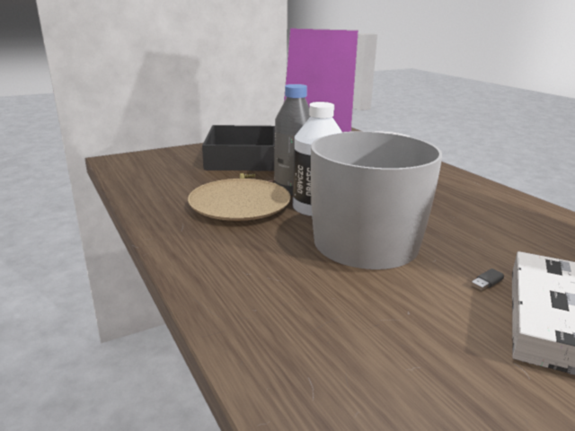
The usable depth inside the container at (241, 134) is 0.038 m.
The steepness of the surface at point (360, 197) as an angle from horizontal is 88°.
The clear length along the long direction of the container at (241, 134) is 0.126 m.
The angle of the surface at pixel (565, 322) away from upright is 90°.
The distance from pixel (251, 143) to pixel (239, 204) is 0.276 m.
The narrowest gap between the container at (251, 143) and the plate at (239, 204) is 0.074 m.
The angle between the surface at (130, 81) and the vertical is 0°.
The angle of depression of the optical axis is 25°.
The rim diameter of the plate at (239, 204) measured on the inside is 0.134 m.
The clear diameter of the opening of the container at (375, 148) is 0.133 m.
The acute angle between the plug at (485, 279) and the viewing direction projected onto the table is 51°.
